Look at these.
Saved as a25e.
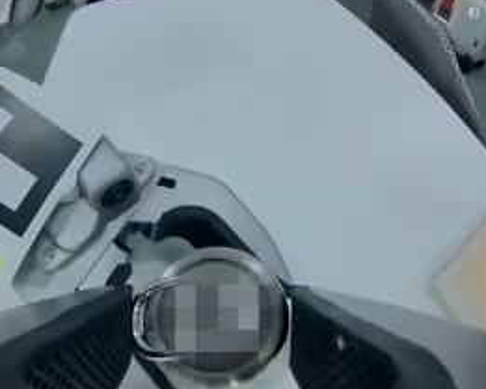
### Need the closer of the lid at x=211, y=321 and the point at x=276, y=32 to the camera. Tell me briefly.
Closer: the lid at x=211, y=321

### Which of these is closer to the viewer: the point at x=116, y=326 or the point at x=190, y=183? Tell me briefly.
I'd say the point at x=116, y=326.

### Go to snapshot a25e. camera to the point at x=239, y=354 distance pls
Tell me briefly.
Depth: 9.2 centimetres.

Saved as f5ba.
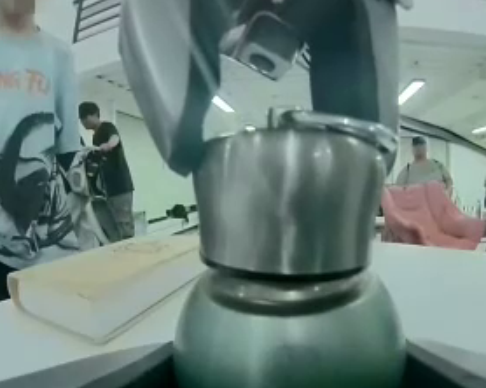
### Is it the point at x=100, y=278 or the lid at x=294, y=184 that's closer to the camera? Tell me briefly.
The lid at x=294, y=184 is the nearer one.

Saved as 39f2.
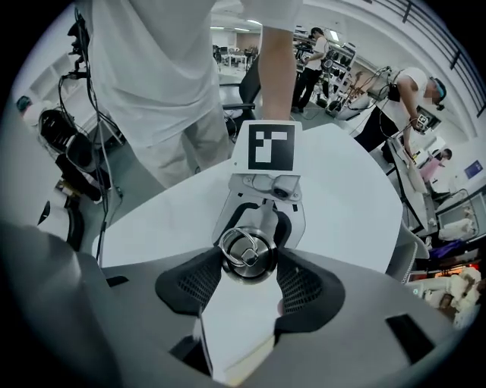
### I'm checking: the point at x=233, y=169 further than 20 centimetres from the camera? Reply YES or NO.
NO

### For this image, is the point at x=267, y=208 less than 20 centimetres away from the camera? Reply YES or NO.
NO

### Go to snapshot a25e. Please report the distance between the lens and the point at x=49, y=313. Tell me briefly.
6.5 centimetres, roughly.

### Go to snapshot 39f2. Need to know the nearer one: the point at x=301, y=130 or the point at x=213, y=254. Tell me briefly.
That's the point at x=213, y=254.

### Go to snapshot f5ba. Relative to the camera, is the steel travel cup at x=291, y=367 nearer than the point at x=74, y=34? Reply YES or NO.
YES

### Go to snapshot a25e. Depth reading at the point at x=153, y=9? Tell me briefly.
About 47.0 centimetres from the camera.

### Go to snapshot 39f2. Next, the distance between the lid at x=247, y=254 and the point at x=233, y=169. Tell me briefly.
About 8.8 centimetres, straight-line.

